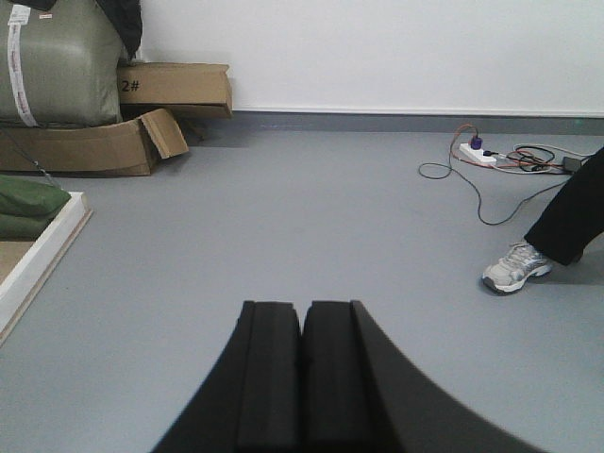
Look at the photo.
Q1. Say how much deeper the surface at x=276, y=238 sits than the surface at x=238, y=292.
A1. 0.25 m.

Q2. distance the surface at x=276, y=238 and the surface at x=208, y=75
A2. 0.92 m.

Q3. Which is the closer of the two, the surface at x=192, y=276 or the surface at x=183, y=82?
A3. The surface at x=192, y=276.

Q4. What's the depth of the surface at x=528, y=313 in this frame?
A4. 1.42 m.

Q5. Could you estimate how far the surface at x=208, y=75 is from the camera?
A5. 2.17 m.

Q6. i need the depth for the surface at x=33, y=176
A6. 2.09 m.

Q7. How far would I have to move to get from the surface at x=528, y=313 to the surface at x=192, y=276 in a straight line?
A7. 1.05 m.

